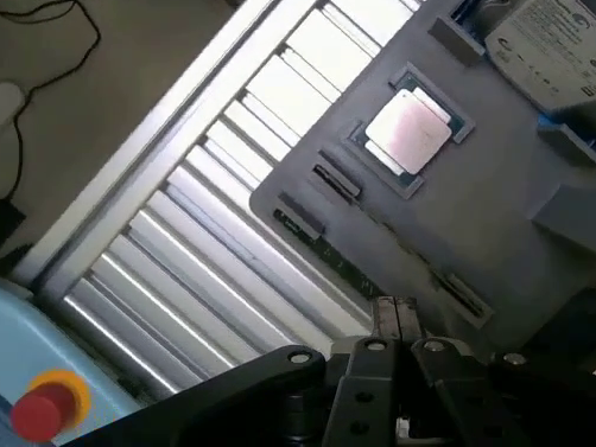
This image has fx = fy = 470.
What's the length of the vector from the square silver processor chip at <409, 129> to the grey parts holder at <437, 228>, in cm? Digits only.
6.7

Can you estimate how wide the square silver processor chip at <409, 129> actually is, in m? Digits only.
0.049

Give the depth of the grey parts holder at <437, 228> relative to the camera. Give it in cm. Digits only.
30.1

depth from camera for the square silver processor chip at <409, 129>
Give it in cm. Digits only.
28.5

